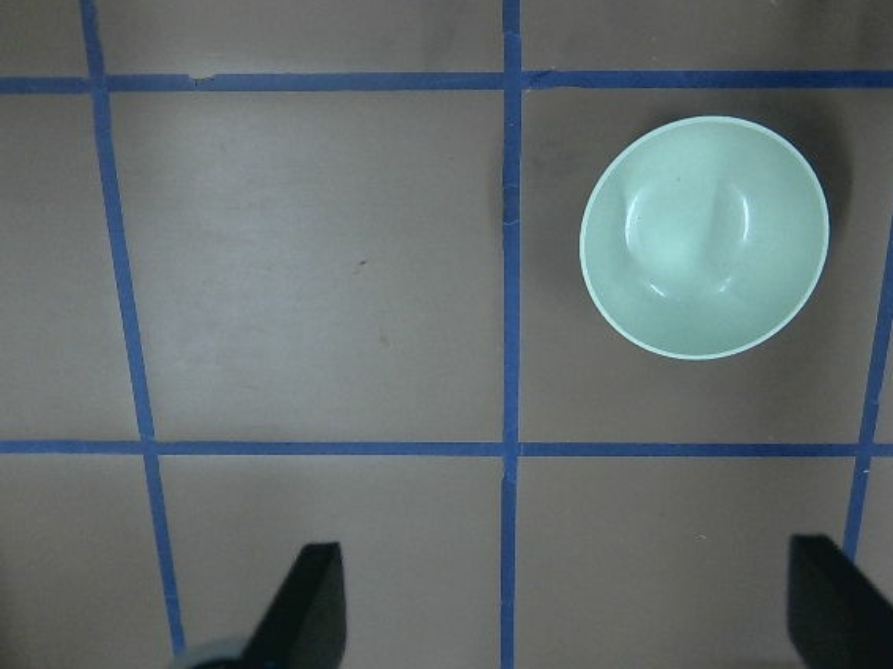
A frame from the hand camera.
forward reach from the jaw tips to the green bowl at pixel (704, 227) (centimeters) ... 29.4
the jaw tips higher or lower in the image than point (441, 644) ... higher
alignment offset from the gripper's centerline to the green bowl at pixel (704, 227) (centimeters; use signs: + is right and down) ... 10.7, -6.4
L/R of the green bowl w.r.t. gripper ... right
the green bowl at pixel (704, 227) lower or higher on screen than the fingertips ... higher
